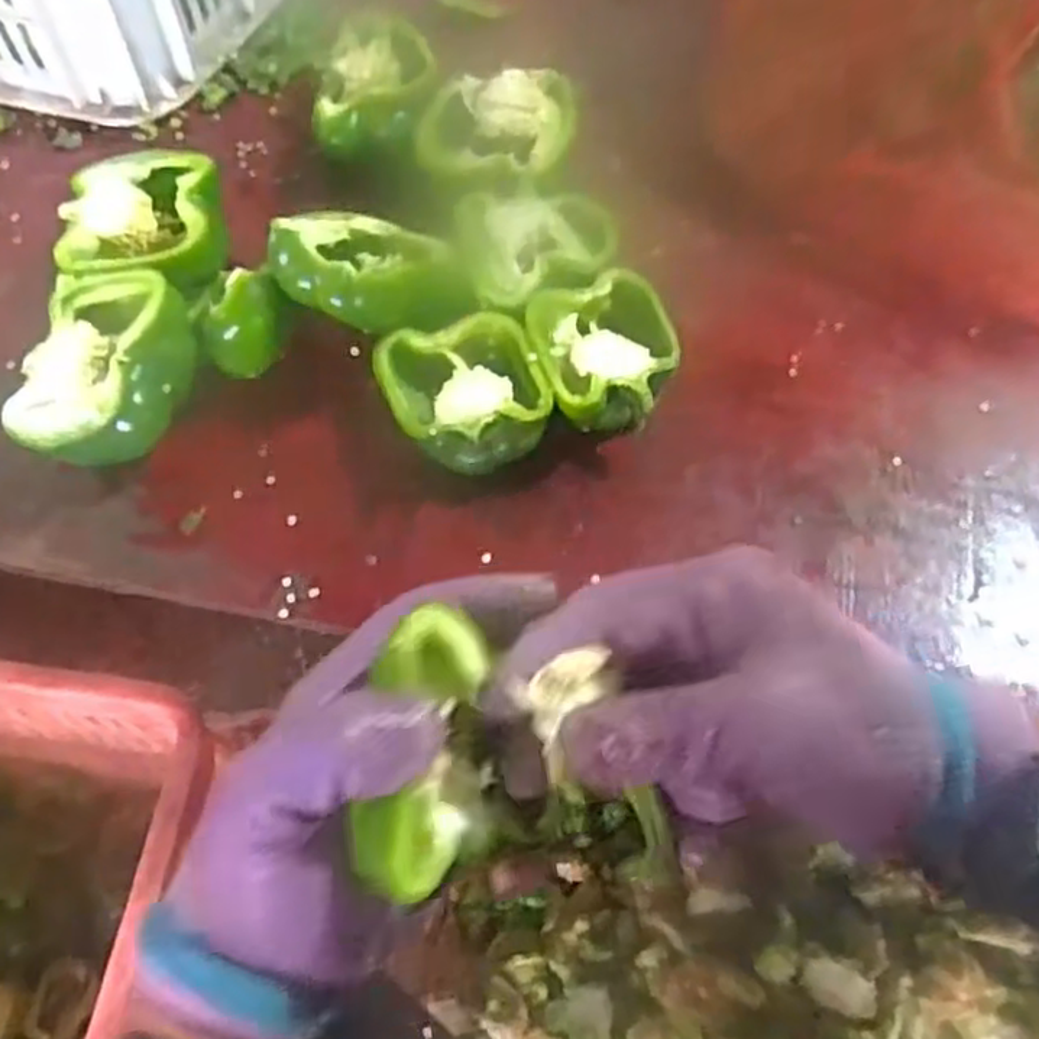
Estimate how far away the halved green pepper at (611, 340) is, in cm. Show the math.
Opposite edges: (562, 288), (622, 432)
Actual span ≈ 7.4 cm
Apparent span = sqrt((622 - 562)^2 + (432 - 288)^2) = 156 px
Focal length ≈ 940 px
Depth = focal length * actual span / apparent span = 940 * 7.4 / 156 = 44.6 cm
